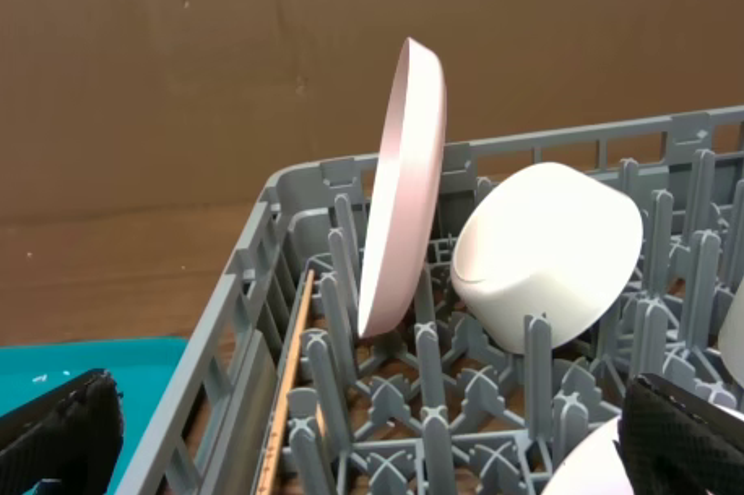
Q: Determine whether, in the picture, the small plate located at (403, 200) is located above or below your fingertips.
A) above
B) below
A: A
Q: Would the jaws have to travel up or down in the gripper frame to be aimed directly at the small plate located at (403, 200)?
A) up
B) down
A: B
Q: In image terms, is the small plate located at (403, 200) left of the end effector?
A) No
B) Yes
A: A
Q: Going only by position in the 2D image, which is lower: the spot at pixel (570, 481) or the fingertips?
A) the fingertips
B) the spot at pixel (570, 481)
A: B
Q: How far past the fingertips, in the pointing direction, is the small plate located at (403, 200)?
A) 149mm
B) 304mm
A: A
